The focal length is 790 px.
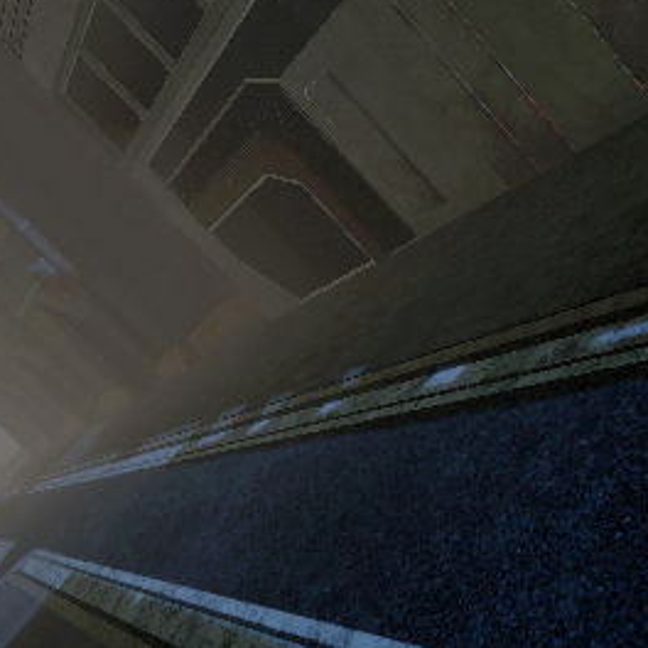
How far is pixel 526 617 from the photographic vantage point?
5.10 metres

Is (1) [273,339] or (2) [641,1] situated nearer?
(2) [641,1]

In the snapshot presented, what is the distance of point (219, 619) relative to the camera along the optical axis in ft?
29.3

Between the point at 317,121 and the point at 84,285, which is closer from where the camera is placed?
the point at 317,121

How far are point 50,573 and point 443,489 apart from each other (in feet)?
47.8

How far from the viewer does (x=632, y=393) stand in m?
6.15

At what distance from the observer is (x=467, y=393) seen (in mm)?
8566

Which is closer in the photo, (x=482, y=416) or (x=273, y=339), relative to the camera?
(x=482, y=416)

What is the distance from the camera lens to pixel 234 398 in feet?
60.2

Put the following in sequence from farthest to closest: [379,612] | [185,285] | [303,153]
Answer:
[185,285] > [303,153] > [379,612]

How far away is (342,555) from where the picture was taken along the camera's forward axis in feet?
25.6

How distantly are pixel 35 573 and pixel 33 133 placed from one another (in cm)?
1572

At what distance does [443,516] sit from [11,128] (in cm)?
2596

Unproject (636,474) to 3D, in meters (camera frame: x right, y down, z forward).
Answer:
(2.13, 1.02, 5.35)

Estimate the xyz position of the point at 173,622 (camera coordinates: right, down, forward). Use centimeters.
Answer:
(-188, 371, 1000)

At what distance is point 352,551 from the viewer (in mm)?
7739

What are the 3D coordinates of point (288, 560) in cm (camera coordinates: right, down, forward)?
(-38, 259, 874)

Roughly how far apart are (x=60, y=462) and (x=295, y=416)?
30986 mm

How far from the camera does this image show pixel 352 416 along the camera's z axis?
432 inches

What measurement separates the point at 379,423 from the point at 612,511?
15.9 feet

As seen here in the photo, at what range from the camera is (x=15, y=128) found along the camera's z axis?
28.2 meters

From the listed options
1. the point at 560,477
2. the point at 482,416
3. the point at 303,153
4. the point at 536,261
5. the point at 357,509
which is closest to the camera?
the point at 560,477

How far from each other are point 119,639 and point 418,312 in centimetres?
636
